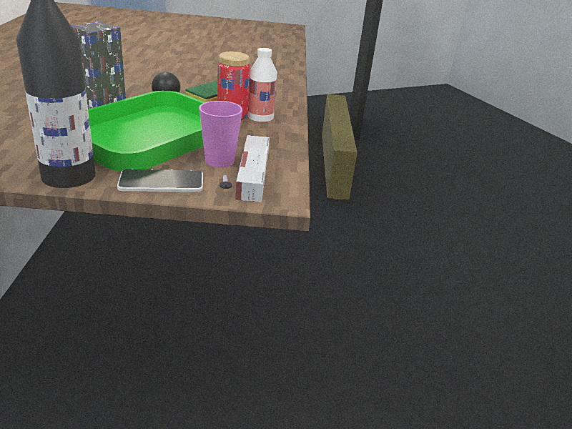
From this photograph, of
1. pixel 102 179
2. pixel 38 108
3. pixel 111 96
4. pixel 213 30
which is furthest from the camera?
pixel 213 30

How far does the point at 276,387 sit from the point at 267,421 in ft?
0.414

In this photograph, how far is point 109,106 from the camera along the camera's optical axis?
3.647 feet

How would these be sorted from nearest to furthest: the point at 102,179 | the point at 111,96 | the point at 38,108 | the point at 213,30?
the point at 38,108
the point at 102,179
the point at 111,96
the point at 213,30

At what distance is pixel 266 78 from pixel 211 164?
0.272 meters

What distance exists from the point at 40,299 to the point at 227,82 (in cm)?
118.9

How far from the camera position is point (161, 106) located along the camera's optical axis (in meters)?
1.221

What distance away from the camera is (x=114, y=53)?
1.100 m

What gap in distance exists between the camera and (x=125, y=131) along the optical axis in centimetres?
108.4

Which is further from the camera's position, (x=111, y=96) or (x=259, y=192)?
(x=111, y=96)

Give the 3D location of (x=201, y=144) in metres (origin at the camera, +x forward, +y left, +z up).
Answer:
(1.059, 0.168, 0.139)

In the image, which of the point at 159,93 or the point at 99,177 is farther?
the point at 159,93

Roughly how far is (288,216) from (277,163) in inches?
7.39

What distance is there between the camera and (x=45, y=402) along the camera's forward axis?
4.971 ft

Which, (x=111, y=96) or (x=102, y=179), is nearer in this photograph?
(x=102, y=179)

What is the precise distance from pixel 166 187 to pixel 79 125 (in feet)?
0.550

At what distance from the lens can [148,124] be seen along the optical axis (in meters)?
1.125

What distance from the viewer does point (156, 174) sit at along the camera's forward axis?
36.74 inches

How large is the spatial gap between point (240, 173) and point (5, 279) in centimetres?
136.9

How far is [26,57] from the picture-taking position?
0.772 m

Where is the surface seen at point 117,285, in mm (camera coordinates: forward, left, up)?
(1964, 623, -263)

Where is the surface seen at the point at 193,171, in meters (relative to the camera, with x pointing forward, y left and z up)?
(0.951, 0.166, 0.076)

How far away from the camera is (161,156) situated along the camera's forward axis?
0.981m
